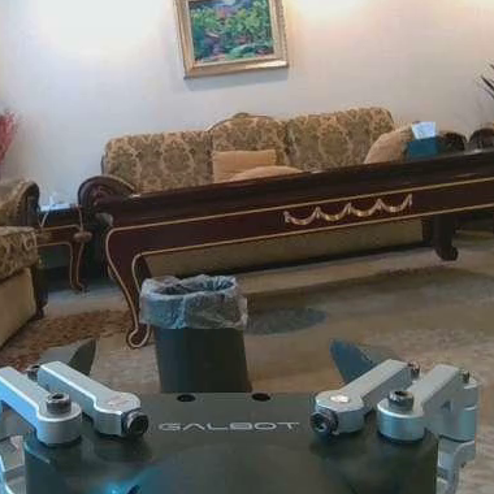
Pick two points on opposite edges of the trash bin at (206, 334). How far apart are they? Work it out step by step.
Physical size ≈ 20.3 cm
Opposite edges: (154, 337), (241, 333)
Size in pixels = √((241 - 154)² + (337 - 333)²) = 87 px
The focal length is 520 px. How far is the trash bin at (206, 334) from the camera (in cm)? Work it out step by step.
Distance from the camera = focal length · physical size / size in pixels = 520 · 20.3 / 87 = 121.3 cm
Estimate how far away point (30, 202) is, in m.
2.419
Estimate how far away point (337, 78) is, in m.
3.904
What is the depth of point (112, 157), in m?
3.538
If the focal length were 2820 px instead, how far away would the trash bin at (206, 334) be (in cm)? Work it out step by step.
Distance from the camera = focal length · physical size / size in pixels = 2820 · 20.3 / 87 = 658.0 cm
